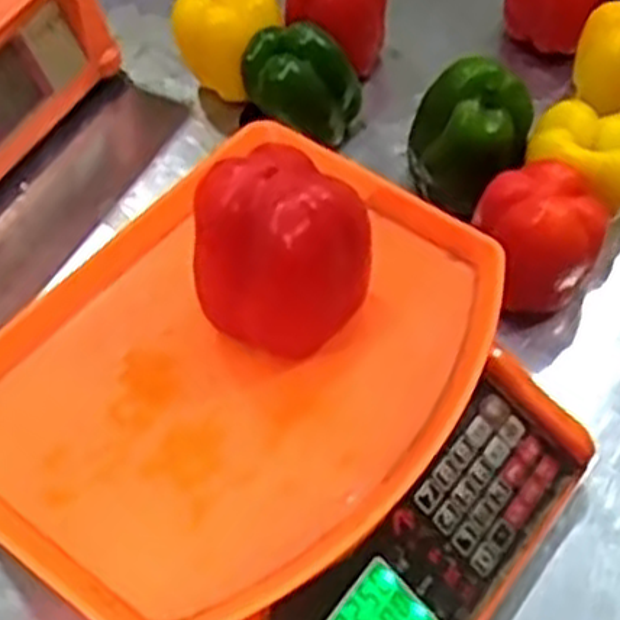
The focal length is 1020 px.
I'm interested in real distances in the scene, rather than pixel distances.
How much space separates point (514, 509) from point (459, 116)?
0.262 m

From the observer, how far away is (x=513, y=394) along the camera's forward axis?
22.44 inches

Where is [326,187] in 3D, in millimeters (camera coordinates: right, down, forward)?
(8, -57, 474)

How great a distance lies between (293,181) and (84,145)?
0.385 metres

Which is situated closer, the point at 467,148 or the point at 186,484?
the point at 186,484

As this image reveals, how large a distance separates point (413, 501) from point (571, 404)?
0.650 feet

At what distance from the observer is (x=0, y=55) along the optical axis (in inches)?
29.20

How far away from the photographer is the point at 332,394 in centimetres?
51.5

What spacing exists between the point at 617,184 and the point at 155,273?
12.50 inches

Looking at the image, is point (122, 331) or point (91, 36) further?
point (91, 36)

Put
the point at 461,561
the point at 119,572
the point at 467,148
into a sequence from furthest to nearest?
the point at 467,148, the point at 461,561, the point at 119,572

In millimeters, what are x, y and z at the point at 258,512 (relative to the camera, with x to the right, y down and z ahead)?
(-24, 94, 485)

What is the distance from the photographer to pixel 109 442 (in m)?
0.510

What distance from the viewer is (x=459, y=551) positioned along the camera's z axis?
545 millimetres

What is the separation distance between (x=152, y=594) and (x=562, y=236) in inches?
12.99

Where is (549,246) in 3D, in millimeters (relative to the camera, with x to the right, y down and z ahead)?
(152, -40, 636)

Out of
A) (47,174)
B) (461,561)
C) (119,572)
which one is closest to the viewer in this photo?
(119,572)

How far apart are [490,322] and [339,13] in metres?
0.373

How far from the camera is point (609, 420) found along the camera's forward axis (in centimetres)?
63.6

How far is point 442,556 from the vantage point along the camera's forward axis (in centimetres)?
53.8

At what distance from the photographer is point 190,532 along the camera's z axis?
1.583 feet

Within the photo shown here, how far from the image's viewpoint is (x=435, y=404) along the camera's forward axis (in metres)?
0.510

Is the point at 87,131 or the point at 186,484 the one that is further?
the point at 87,131
